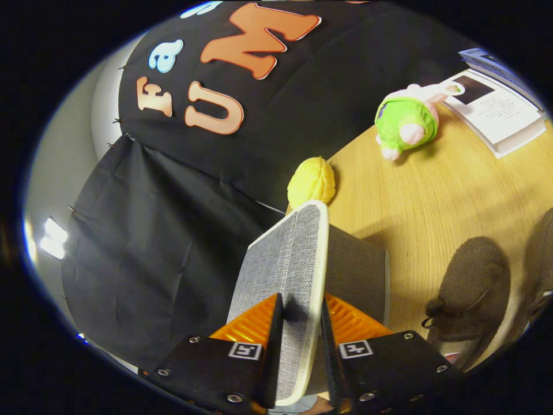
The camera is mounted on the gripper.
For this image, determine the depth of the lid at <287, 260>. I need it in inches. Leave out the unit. 7.0
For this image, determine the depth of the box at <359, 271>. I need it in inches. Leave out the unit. 7.8
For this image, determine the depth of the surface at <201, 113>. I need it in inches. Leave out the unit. 27.5
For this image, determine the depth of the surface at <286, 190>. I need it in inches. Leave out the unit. 40.2
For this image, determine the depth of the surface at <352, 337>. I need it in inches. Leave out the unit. 2.7
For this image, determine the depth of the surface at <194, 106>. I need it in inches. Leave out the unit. 26.2
